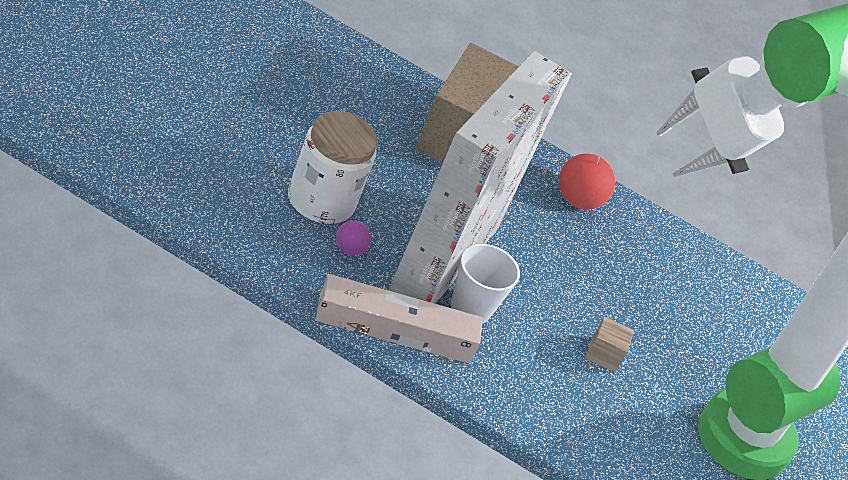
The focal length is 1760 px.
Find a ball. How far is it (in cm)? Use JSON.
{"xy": [353, 237], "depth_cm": 213.9}
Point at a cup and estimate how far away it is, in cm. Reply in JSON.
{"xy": [484, 280], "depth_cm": 216.9}
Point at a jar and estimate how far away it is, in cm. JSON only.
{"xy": [333, 167], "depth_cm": 211.8}
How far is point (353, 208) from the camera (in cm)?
219.5
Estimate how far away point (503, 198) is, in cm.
216.7
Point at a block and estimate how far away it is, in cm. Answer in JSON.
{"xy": [609, 344], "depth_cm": 214.0}
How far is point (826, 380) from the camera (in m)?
2.052
